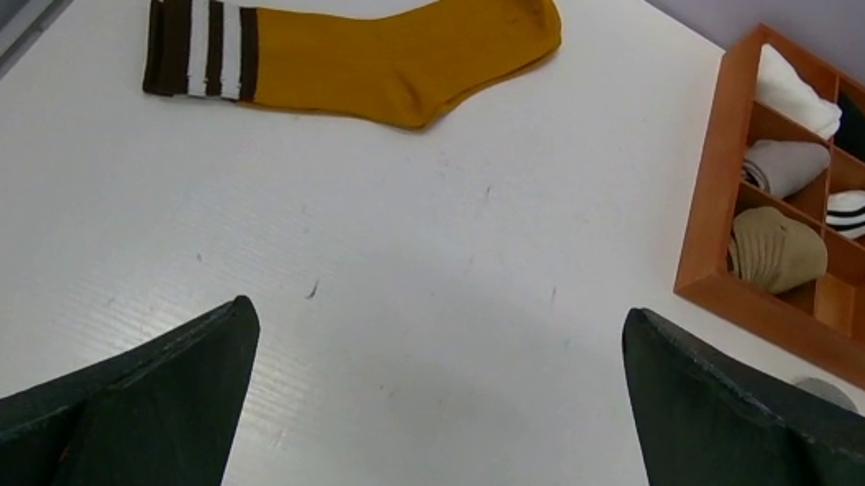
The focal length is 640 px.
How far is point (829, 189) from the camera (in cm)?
56.0
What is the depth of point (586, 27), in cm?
55.3
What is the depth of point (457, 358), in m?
0.414
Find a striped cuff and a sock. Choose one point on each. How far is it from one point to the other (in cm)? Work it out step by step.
Striped cuff: at (201, 38), depth ≈ 41.9 cm
Sock: at (398, 71), depth ≈ 46.5 cm
Gap in the image plane ≈ 12.5 cm
Depth gap = 46.5 − 41.9 = 4.6 cm
Distance = √(gap in the image plane² + depth gap²) = √(12.5² + 4.6²) = 13.3 cm
